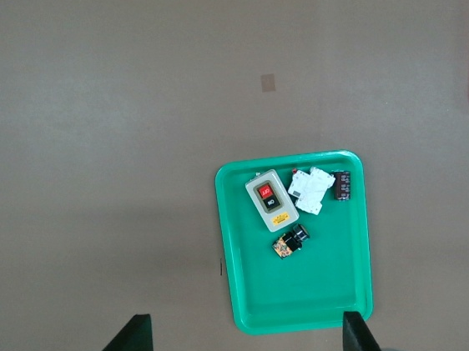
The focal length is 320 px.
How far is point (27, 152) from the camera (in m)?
0.595
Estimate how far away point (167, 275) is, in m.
0.626
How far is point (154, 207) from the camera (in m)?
0.605
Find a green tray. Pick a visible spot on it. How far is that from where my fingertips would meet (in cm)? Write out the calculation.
Where the fingertips would meet: at (249, 319), depth: about 16.4 cm
Green tray: at (299, 293), depth: about 62.8 cm
Forward = object depth - fingertip depth = 62.8 - 16.4 = 46.4 cm
Right of the fingertips: about 6.7 cm
Down from the fingertips: about 12.4 cm
Total distance = sqrt(forward^2 + right^2 + down^2) = sqrt(46.4^2 + 6.7^2 + 12.4^2) = 48.5 cm
